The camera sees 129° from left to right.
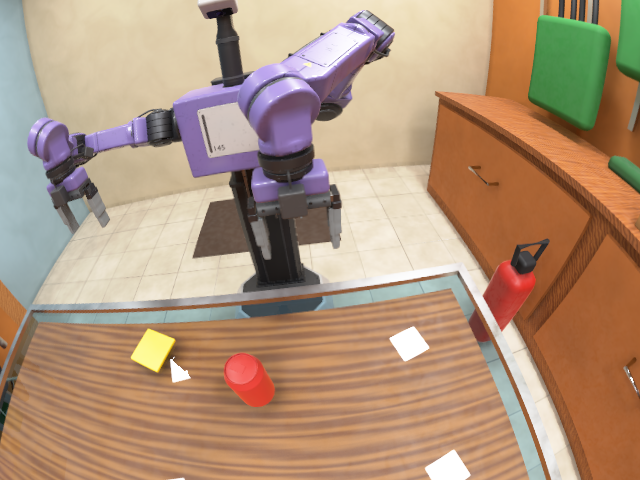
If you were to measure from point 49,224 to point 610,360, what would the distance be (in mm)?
4161

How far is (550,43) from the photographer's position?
104.7cm

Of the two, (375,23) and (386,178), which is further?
(386,178)

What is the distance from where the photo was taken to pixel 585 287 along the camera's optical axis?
0.805 metres

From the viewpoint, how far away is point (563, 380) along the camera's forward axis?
880mm

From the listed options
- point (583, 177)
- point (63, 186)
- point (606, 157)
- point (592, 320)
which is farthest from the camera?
point (606, 157)

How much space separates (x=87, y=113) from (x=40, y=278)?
1668 millimetres

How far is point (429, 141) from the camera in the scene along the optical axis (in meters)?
2.661

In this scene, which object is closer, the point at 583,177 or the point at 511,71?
the point at 583,177

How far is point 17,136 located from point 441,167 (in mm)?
3840

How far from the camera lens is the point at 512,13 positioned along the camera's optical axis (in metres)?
1.509

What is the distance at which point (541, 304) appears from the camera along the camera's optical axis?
112.4 centimetres

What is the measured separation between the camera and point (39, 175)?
177.8 centimetres

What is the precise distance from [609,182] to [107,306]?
2.006m

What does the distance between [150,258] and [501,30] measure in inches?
145.54

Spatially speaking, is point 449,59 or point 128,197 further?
point 128,197

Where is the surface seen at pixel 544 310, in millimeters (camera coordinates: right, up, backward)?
(1147, -360, -1099)

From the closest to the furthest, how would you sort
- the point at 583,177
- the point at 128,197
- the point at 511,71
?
the point at 583,177 → the point at 511,71 → the point at 128,197

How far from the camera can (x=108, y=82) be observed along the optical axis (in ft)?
5.941

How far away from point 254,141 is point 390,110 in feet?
6.909

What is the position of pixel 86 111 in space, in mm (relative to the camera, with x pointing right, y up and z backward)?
(-2299, 1265, -1916)

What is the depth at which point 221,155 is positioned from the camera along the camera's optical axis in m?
0.747

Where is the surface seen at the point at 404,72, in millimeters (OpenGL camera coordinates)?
(764, 1513, -2176)
